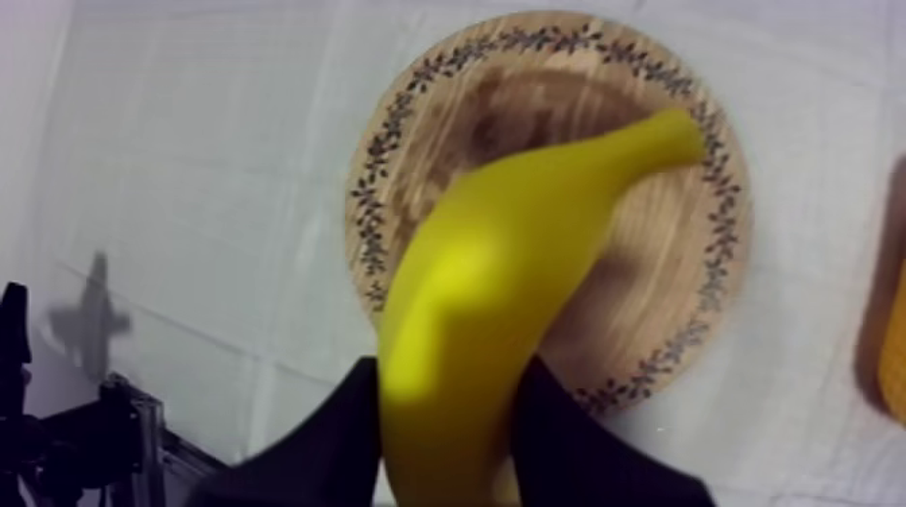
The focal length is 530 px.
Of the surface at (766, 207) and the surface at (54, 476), the surface at (766, 207) is lower.
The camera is 38.4 cm above the table.
